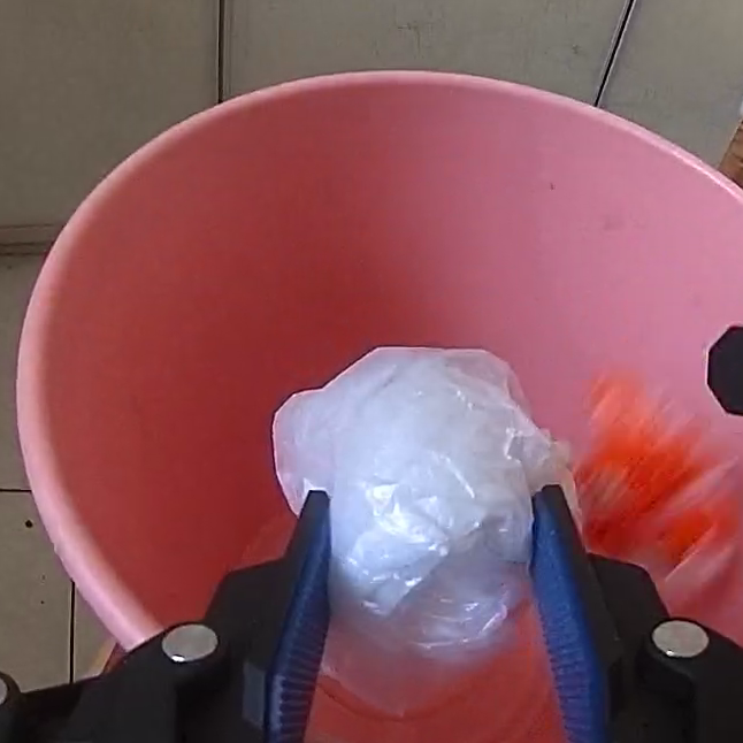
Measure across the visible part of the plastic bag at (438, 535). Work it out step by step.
Physical span ≈ 5.8 cm
Edges: (392, 348), (471, 665)
Span in pixels = √((471 − 392)² + (665 − 348)²) = 327 px
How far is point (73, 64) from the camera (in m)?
0.587
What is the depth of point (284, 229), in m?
0.244
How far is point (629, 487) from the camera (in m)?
0.188
